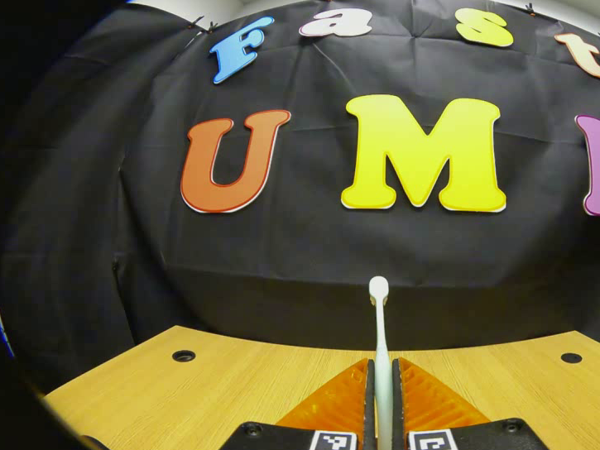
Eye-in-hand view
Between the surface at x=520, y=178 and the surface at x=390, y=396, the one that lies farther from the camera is the surface at x=520, y=178.
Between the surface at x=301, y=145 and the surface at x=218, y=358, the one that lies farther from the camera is the surface at x=301, y=145.
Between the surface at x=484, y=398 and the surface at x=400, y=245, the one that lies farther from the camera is the surface at x=400, y=245.
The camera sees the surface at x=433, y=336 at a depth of 437 millimeters.
